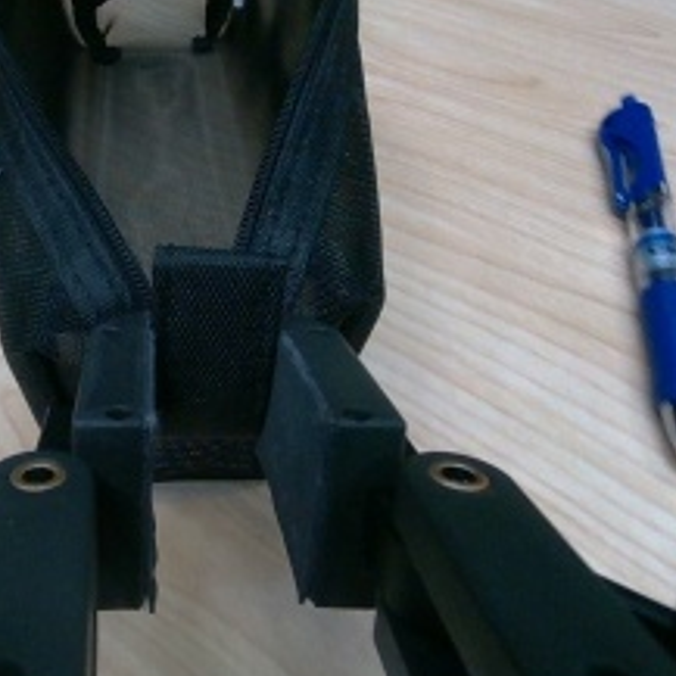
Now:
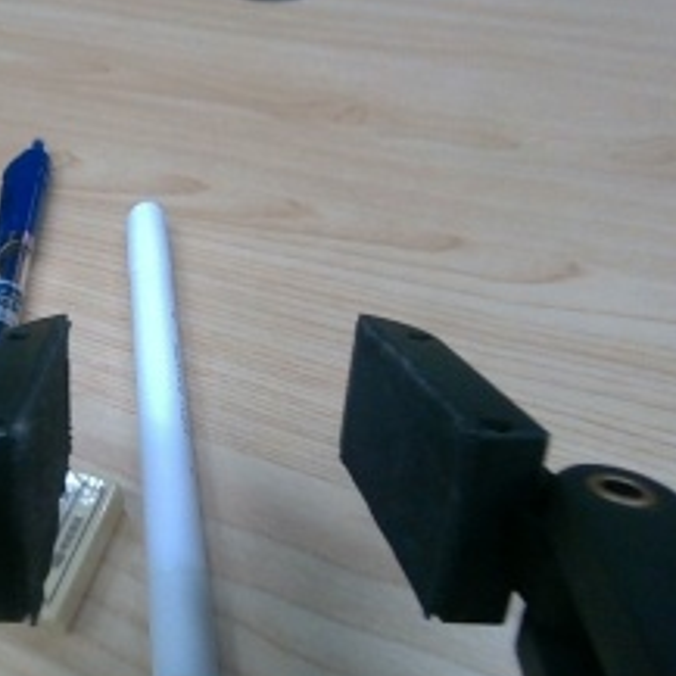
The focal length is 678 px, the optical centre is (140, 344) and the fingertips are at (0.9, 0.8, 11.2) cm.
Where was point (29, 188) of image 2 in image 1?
[649, 142]
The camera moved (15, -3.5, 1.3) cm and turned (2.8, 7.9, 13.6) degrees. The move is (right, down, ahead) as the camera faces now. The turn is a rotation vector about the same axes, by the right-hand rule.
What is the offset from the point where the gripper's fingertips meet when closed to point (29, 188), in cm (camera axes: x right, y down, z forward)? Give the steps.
In image 1: (649, 142)
Lens distortion: small
With the camera's turn undone = (649, 142) rotated by (-2.8, -7.9, -13.6) degrees = (460, 100)
Disparity in x = 460 - 29 = 431 px
Pixels from centre = 460 - 140 = 320 px
Depth = (focal length · move right - pixels from centre · move ahead) / disparity = (678 · 15 - 320 · 1.3) / 431 = (10170 - 416) / 431 = 9754 / 431 = 22.6 cm
Right of the camera = (x - centre x) · depth / focal length = (29 - 140) · 22.6 / 678 = -3.7 cm
Down from the camera = (y - centre y) · depth / focal length = (188 - 344) · 22.6 / 678 = -5.2 cm
Offset = (right, down, depth) - fingertips = (-3.7, -5.2, 22.6) - (0.9, 0.8, 11.2) = (-4.6, -6.0, 11.4) cm
If I closed now, would that point be between the fingertips? no
